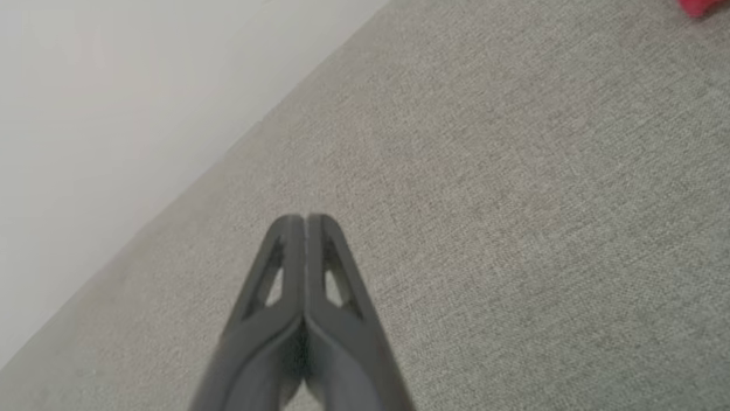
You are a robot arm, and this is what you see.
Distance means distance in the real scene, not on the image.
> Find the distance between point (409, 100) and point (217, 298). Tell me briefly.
About 5.9 inches, straight-line.
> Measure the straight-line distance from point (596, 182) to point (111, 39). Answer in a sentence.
That's roughly 20.7 inches.
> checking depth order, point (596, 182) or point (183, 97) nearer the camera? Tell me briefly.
Should be point (596, 182).
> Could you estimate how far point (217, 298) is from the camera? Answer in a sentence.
Its depth is about 12.7 inches.
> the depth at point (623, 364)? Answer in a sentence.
The depth is 6.7 inches.
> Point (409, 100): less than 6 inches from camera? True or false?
False.
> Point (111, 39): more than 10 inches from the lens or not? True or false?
True.
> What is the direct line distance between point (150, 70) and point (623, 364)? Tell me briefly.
Around 22.1 inches.
